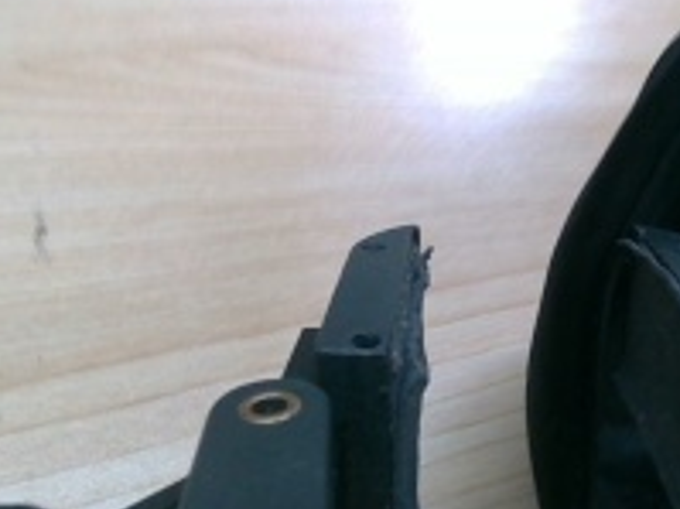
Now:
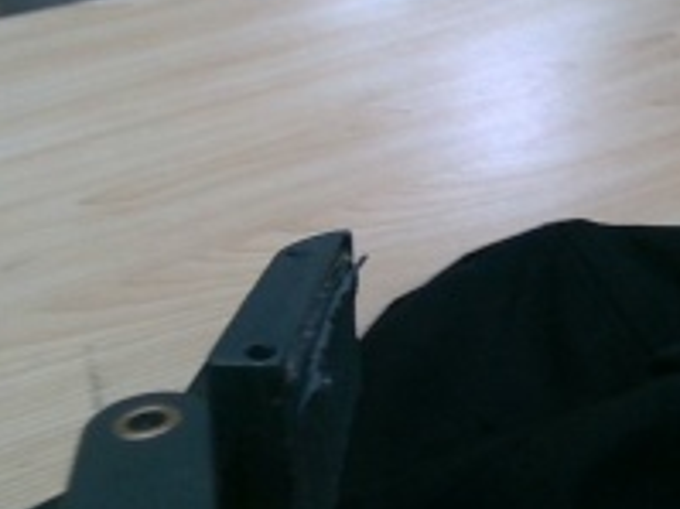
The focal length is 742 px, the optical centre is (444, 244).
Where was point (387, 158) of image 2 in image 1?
[391, 5]
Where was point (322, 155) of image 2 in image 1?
out of view
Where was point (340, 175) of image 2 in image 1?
[328, 9]
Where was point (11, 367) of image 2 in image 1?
out of view
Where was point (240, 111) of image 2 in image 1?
out of view
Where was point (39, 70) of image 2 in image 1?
out of view
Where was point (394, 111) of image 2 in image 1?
out of view
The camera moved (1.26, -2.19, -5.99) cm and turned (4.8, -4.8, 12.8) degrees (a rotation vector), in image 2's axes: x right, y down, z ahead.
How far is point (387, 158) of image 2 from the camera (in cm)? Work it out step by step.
In image 1: (391, 5)
Lens distortion: small
With the camera's turn undone = (391, 5) rotated by (-4.8, 4.8, -12.8) degrees = (410, 83)
Shift in y = 83 - 158 = -75 px
Pixels from centre = 83 - 244 = -161 px
Depth = (focal length * move down - pixels from centre * move ahead) / shift = (742 * (-2.19) - (-161) * (-5.99)) / (-75) = (-1624.98 - 964.39) / (-75) = -2589.37 / (-75) = 34.5 cm
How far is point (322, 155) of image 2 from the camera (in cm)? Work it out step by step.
In image 1: out of view, so can't triangulate
Depth: about 34.2 cm
